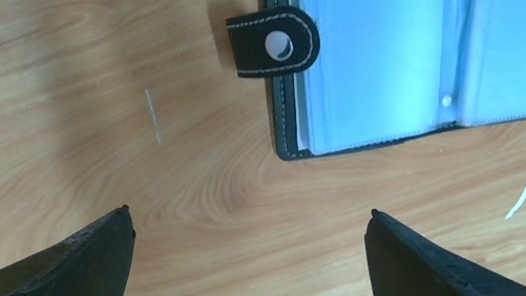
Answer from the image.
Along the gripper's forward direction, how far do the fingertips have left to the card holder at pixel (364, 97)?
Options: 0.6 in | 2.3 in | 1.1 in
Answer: 2.3 in
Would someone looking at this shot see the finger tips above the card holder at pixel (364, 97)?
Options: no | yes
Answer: no
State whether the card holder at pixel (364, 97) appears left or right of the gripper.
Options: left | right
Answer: right
